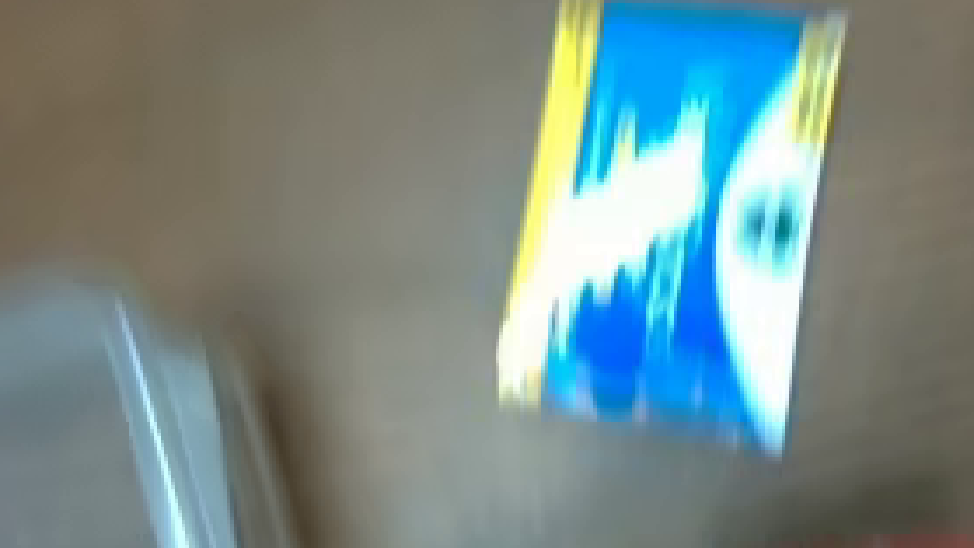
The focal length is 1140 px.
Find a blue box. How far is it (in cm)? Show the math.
Location: (675, 214)
Opposite edges: (529, 193), (812, 234)
Span in the image = √((812 - 529)² + (234 - 193)²) = 286 px
Physical span ≈ 7.9 cm
Distance from the camera = focal length · physical span / span in the image = 1140 · 7.9 / 286 = 31.5 cm
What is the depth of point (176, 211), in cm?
37.5
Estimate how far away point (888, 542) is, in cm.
32.3
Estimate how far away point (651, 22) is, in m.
0.328
